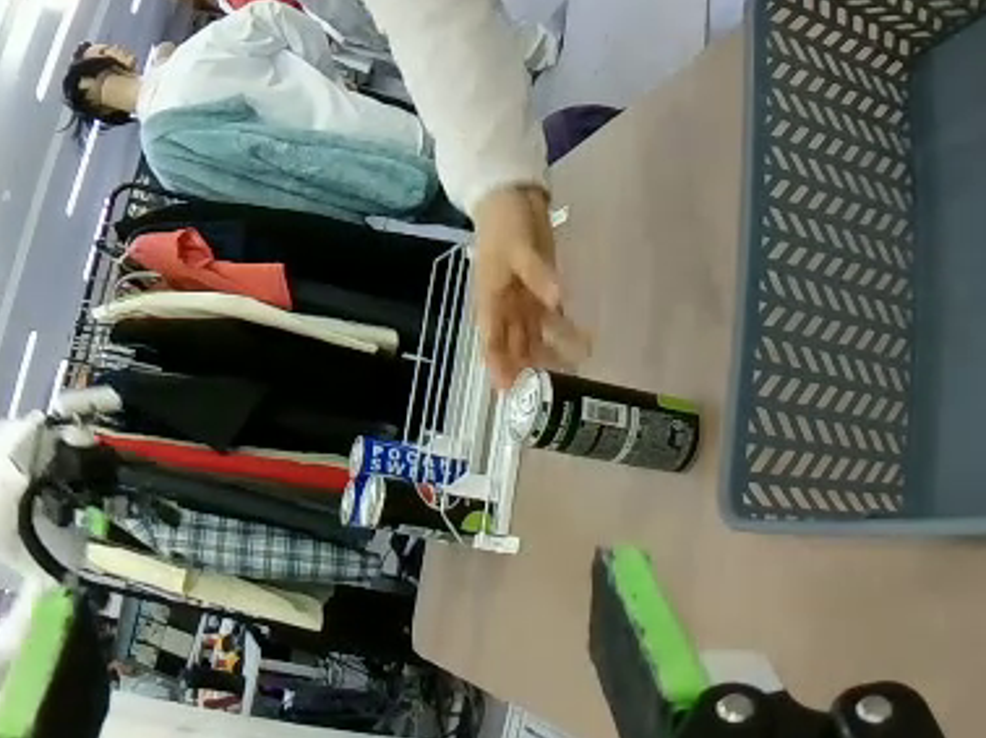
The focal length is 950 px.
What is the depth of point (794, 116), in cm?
45.9
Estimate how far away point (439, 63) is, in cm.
69.7
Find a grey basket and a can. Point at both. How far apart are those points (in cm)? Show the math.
Grey basket: at (971, 332), depth ≈ 42.2 cm
Can: at (564, 413), depth ≈ 63.9 cm
Gap in the image plane ≈ 19.1 cm
Depth gap = 63.9 − 42.2 = 21.7 cm
Distance = √(gap in the image plane² + depth gap²) = √(19.1² + 21.7²) = 28.9 cm
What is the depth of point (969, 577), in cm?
38.0
